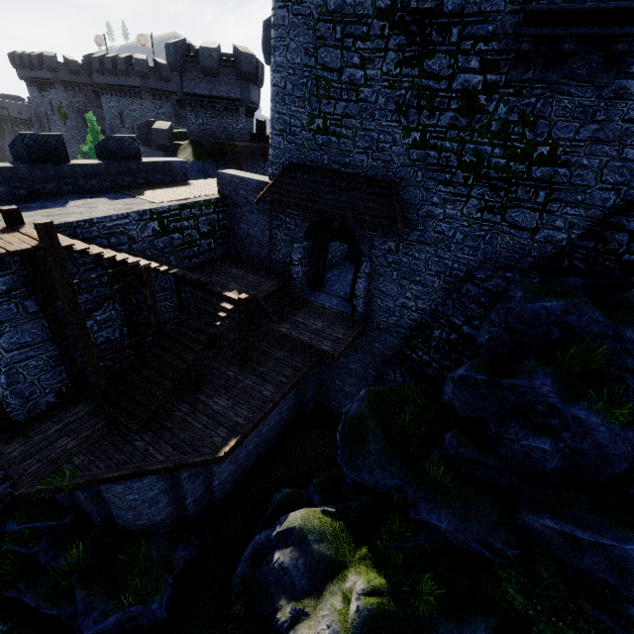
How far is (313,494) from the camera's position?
37.3 ft

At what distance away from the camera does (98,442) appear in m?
10.1

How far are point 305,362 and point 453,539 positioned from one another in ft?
27.0

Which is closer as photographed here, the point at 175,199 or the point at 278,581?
the point at 278,581

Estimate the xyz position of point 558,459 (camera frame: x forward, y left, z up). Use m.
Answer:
(7.54, -5.74, -3.38)

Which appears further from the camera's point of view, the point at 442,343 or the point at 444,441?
the point at 442,343

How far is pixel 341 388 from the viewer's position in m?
16.0

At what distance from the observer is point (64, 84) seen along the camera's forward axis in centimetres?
4709

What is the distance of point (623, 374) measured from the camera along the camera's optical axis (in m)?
7.48

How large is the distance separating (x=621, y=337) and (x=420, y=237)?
6055 millimetres

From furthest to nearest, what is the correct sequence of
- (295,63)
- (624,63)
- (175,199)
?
(175,199) → (295,63) → (624,63)

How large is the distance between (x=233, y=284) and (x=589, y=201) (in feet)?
39.4

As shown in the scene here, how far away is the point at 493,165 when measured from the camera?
30.3 ft

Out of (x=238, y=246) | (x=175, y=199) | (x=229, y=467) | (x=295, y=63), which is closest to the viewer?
(x=295, y=63)

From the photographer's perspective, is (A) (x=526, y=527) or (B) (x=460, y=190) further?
(B) (x=460, y=190)

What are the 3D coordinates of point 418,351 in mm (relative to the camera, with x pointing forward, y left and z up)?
(12398, -3971, -1337)

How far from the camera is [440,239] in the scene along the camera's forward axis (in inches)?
426

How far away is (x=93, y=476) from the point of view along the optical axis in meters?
9.12

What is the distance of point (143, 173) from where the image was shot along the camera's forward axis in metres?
14.5

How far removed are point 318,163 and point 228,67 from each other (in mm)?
21129

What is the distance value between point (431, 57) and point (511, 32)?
6.36 feet

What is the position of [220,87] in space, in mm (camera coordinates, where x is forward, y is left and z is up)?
(26266, 8003, 19002)

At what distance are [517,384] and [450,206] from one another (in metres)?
5.81
